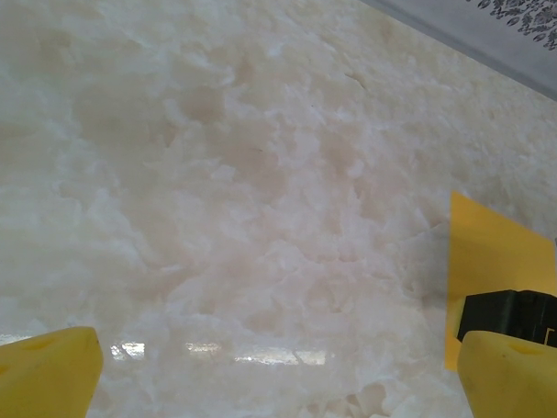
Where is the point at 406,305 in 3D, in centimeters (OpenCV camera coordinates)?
(11.9, 9.0, 33.3)

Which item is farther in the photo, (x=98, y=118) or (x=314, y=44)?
(x=314, y=44)

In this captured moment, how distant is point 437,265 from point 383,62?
0.23 metres

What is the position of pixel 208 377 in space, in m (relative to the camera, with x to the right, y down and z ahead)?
(-0.048, 0.114, 0.242)

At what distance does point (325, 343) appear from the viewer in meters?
0.29

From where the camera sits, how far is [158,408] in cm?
22.5

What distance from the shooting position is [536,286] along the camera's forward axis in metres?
0.43

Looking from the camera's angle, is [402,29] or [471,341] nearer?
[471,341]

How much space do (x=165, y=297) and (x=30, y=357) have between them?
0.18 m

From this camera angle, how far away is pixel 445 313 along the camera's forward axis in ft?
1.15

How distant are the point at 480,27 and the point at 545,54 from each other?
0.14 meters

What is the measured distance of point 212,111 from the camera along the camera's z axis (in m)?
0.30

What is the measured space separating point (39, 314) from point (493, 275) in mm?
425

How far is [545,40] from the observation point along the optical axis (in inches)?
20.46

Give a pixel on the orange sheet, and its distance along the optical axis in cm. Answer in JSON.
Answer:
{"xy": [490, 258], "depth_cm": 40.4}

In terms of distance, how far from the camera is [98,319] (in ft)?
0.73

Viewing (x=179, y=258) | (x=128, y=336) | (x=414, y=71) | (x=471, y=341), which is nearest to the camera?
(x=471, y=341)

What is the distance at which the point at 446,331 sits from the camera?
0.35 meters
